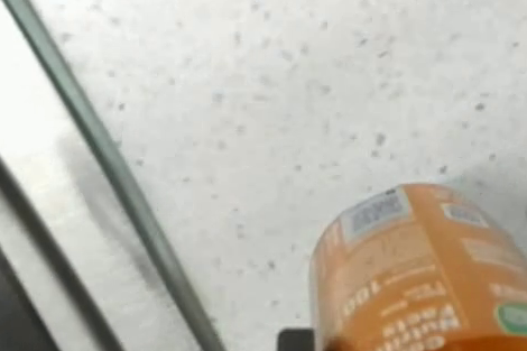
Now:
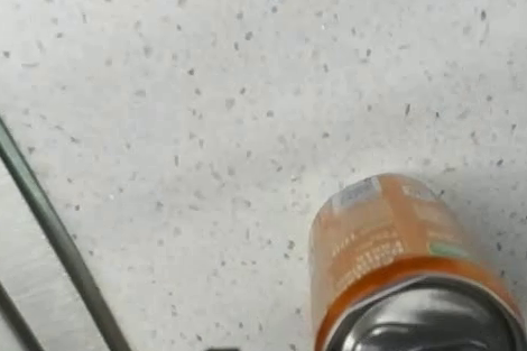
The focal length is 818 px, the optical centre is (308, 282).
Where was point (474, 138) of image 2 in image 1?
out of view
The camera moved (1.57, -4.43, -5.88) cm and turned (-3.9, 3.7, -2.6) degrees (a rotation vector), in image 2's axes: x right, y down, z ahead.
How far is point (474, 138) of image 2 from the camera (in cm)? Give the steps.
Same point in image 1: out of view, so can't triangulate
Depth: about 29.4 cm
